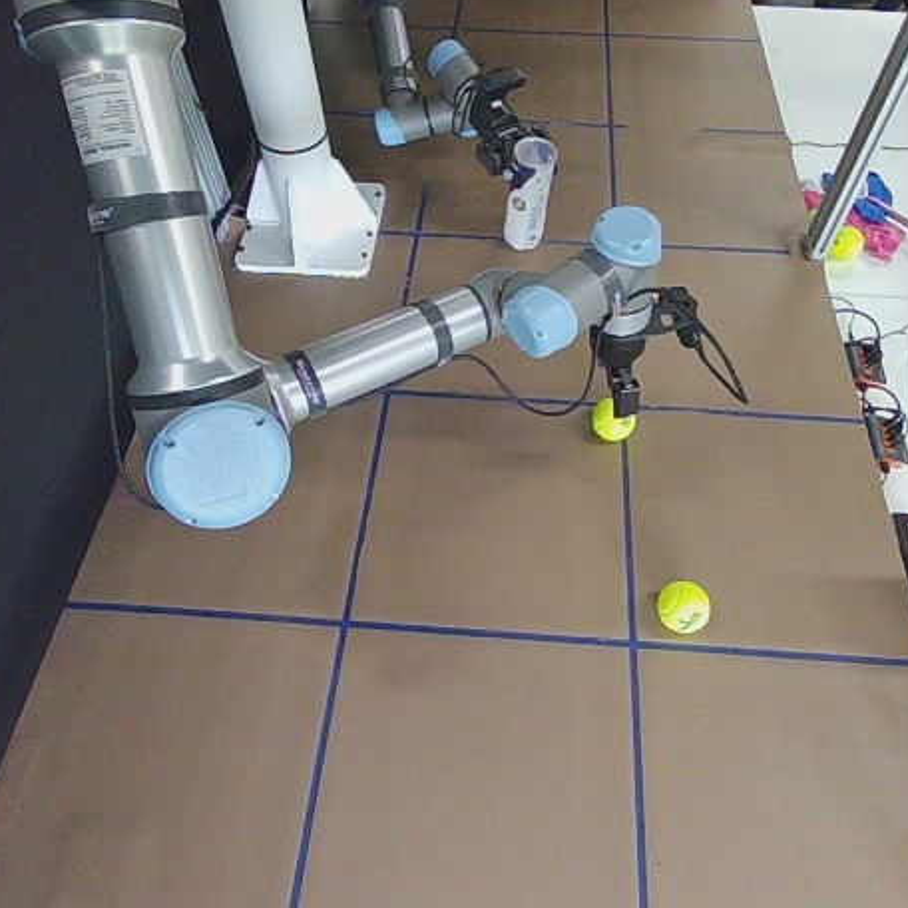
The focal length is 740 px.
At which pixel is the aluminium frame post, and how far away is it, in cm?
(851, 176), 128.2 cm
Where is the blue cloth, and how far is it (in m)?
(879, 192), 1.698 m
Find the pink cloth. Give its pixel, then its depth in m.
(885, 239), 1.602 m
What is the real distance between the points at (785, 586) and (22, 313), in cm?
113.9
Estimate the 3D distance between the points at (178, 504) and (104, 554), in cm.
57.4
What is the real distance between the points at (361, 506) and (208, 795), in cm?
42.4
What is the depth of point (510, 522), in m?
1.11
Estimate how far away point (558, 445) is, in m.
1.19
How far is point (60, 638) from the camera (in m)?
1.01
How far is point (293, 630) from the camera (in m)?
1.02
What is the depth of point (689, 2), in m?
2.04
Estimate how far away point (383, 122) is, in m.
1.46
